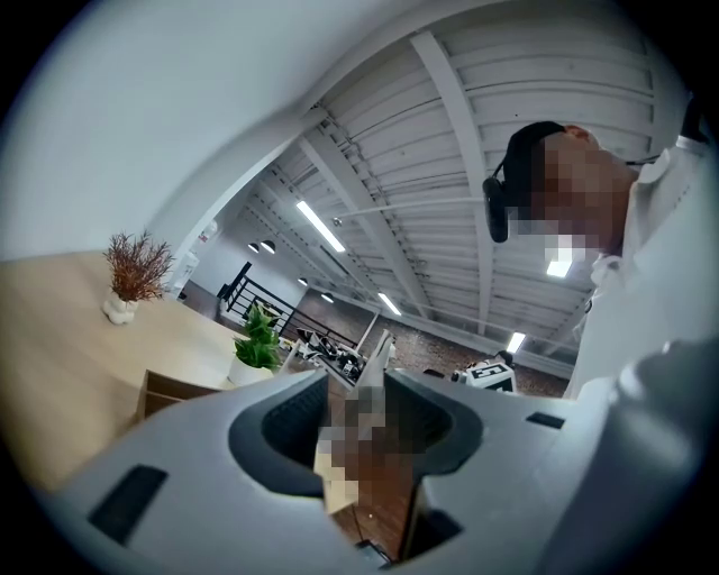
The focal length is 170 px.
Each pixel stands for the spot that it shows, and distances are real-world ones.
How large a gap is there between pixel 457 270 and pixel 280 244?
15.134ft

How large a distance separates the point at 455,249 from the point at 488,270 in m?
0.605

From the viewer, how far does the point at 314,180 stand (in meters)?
2.591

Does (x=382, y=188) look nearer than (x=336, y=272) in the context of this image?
Yes

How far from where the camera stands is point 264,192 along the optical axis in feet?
11.541

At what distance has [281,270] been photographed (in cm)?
442.6

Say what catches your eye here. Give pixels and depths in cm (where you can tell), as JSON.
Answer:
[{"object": "green potted plant", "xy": [257, 344], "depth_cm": 48.9}, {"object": "white vase", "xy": [119, 308]}]

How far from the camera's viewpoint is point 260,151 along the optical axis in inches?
43.34

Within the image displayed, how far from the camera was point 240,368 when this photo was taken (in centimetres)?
46.4

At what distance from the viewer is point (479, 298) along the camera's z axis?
3.045 m

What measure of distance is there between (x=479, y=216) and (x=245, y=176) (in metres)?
2.253

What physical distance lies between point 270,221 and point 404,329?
16.034 feet

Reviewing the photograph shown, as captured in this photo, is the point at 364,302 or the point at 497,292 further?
the point at 364,302

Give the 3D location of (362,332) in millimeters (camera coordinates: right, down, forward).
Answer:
(114, 1183, 4375)

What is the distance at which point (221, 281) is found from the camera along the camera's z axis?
3903 millimetres

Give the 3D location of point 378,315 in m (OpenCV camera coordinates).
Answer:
(0.563, 0.757, 4.701)

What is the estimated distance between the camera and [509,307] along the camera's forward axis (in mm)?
2712

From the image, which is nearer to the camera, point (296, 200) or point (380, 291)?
point (296, 200)
